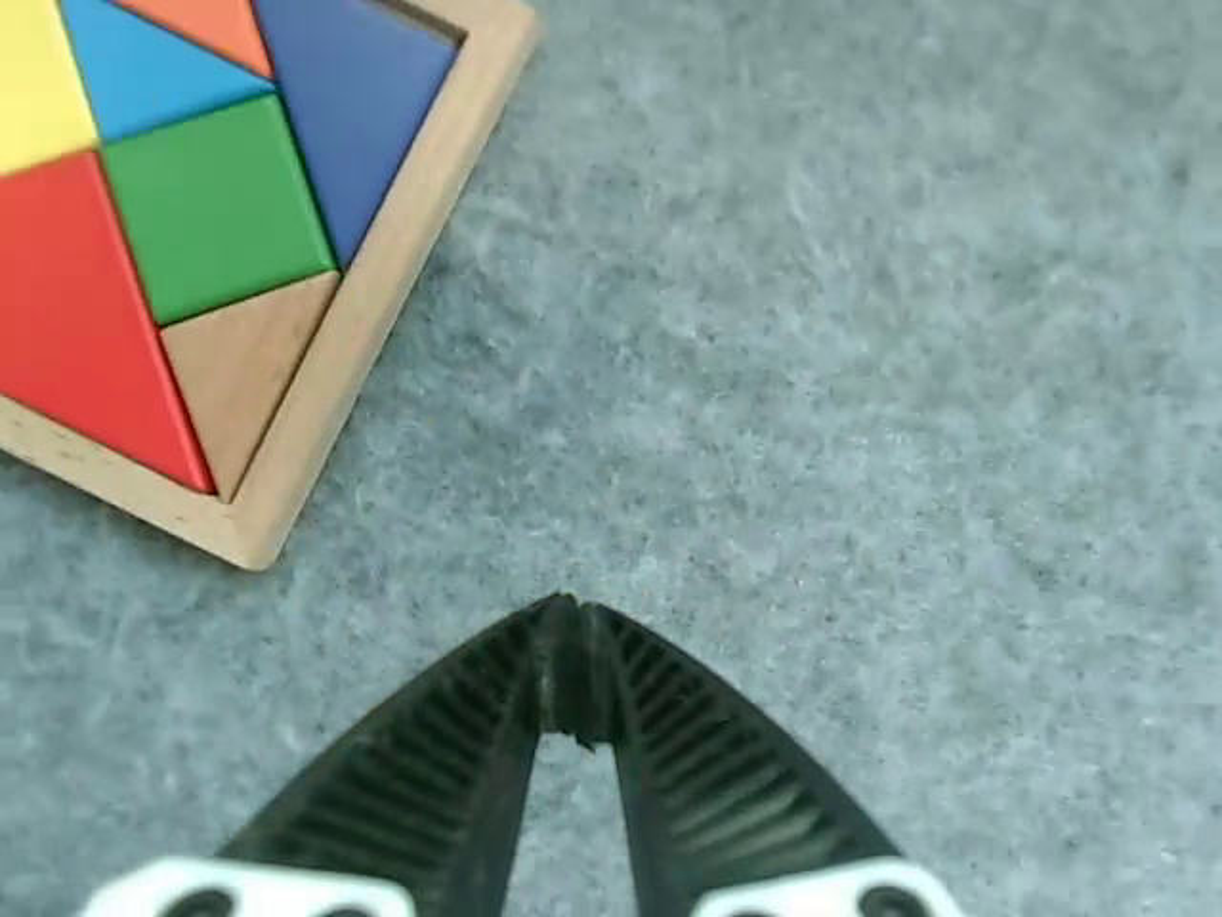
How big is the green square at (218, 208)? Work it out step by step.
Real size ~ 3.5 cm
Edges: (129, 238), (306, 179)
Apparent size = sqrt((306 - 129)**2 + (238 - 179)**2) = 187 px
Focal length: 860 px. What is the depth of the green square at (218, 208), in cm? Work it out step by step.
Distance from the camera = focal length * real size / apparent size = 860 * 3.5 / 187 = 16.1 cm
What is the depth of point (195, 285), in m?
0.163
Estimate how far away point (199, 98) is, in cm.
16.4
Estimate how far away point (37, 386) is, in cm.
16.3
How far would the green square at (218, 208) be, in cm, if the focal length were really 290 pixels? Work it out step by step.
Distance from the camera = focal length * real size / apparent size = 290 * 3.5 / 187 = 5.4 cm
